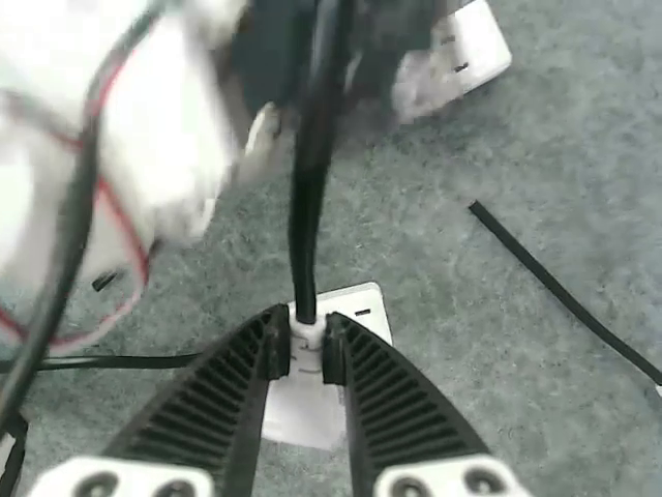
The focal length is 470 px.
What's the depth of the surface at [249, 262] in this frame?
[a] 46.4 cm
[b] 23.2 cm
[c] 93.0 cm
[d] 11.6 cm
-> [b]
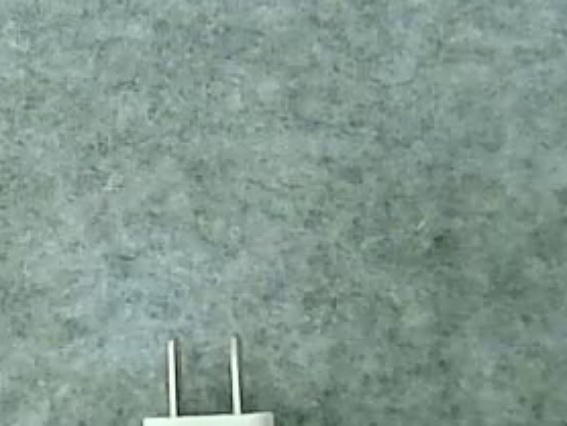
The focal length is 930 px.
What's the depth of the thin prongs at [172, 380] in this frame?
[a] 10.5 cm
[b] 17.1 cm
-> [b]
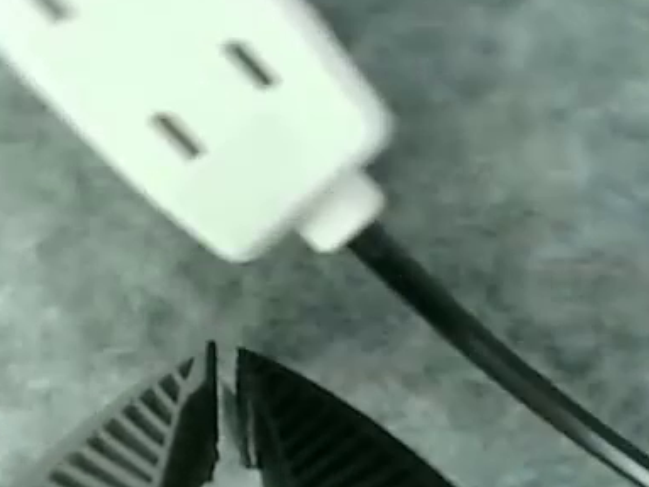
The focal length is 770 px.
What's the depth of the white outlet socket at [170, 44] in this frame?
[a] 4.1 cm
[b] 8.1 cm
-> [b]
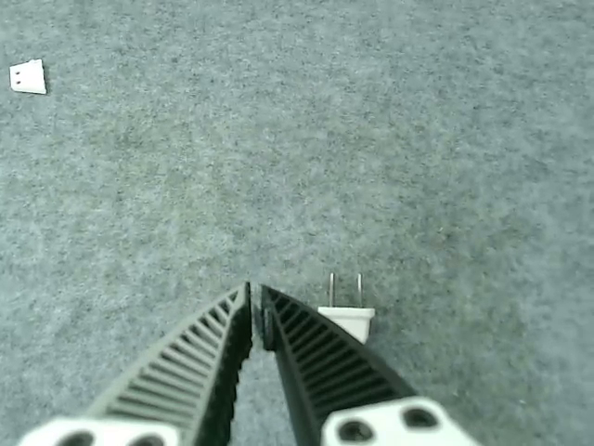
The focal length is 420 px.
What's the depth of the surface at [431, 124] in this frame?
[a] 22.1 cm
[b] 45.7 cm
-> [a]
